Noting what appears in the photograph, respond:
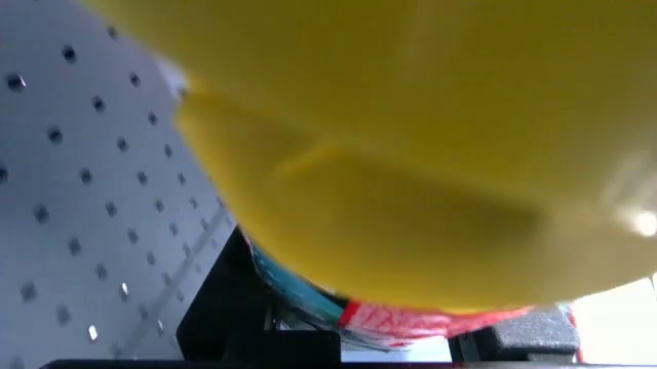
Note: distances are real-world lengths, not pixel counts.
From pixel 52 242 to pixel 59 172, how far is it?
0.107 ft

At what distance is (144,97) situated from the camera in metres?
0.192

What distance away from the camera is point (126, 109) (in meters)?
0.183

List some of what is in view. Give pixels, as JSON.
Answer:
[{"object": "yellow lid", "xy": [412, 154]}]

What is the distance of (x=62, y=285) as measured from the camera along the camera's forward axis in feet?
0.536

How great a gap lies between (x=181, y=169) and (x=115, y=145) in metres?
0.057

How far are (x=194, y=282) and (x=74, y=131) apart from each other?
0.501ft

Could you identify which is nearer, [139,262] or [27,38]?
[27,38]

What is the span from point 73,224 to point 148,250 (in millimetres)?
57

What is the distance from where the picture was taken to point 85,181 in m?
0.167

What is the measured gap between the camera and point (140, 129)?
0.193 meters

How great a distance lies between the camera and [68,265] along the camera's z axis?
0.540 ft

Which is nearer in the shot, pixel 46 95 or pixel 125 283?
pixel 46 95

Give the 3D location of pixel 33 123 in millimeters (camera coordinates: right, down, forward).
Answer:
(-123, -27, 140)

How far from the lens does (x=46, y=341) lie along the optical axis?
161mm

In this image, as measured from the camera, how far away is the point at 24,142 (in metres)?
0.138

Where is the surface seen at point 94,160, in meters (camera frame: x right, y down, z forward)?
(-0.118, -0.014, 0.170)
